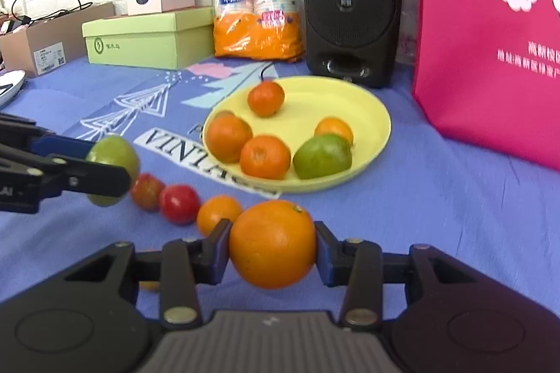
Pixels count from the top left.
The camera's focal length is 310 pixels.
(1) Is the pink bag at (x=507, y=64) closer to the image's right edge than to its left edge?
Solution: yes
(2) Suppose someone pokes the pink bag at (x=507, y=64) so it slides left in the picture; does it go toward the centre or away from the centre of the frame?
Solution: toward the centre
